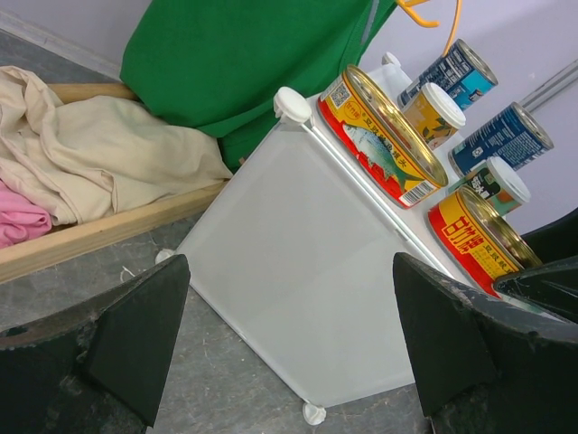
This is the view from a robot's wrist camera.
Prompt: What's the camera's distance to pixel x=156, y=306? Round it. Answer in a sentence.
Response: Along the camera's viewing axis, pixel x=156, y=306 is 12 centimetres out.

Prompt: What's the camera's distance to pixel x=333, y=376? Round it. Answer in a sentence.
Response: Along the camera's viewing axis, pixel x=333, y=376 is 45 centimetres out.

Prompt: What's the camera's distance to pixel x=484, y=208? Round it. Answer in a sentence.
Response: Along the camera's viewing axis, pixel x=484, y=208 is 34 centimetres out.

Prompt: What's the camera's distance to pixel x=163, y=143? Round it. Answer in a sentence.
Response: Along the camera's viewing axis, pixel x=163, y=143 is 51 centimetres out.

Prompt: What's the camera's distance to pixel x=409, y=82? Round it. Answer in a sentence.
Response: Along the camera's viewing axis, pixel x=409, y=82 is 61 centimetres out.

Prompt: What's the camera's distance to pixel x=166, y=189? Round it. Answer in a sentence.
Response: Along the camera's viewing axis, pixel x=166, y=189 is 51 centimetres out.

